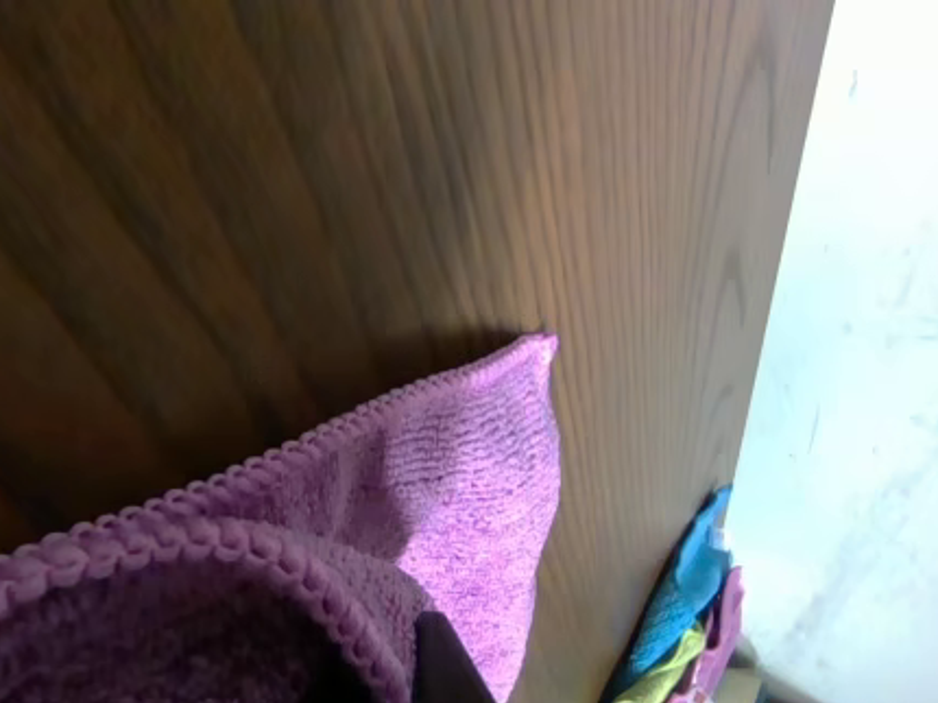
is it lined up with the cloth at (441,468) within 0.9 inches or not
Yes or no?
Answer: yes
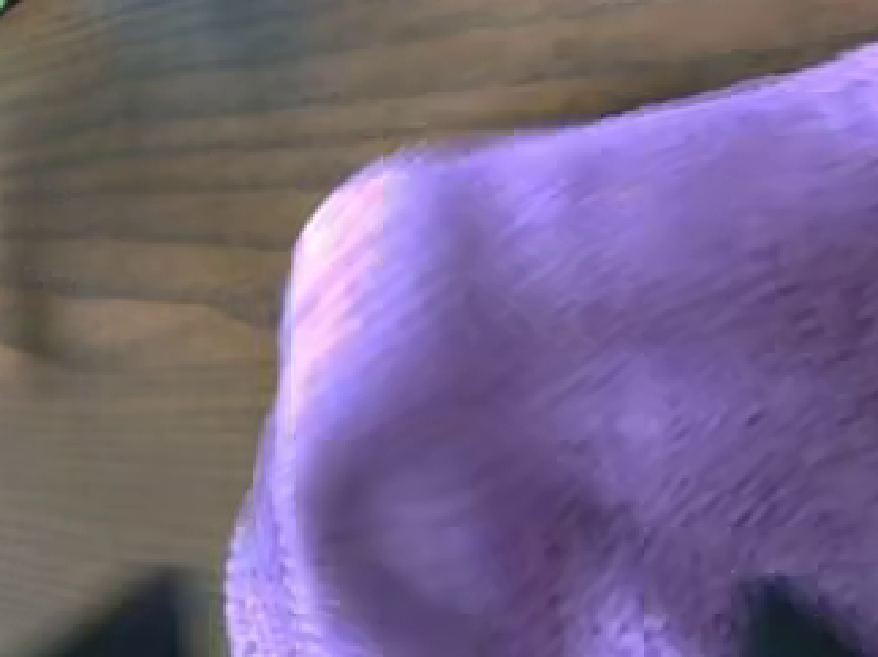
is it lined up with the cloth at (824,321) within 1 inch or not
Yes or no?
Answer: no
